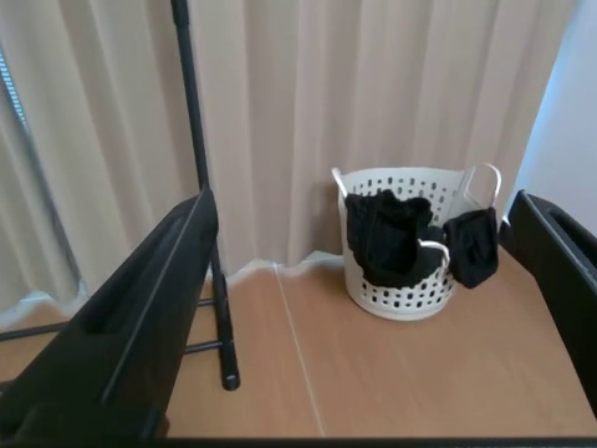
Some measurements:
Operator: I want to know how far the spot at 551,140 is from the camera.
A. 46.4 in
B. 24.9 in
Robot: A
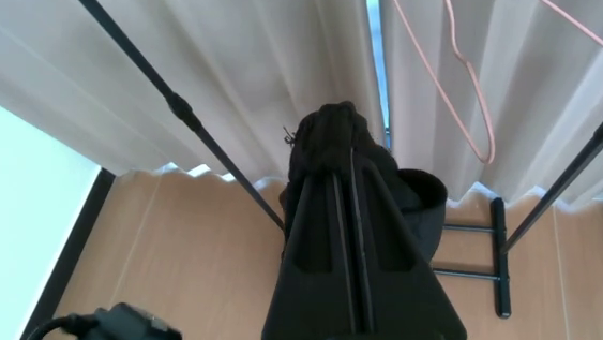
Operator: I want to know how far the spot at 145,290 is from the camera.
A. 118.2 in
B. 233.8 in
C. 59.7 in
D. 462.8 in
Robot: C
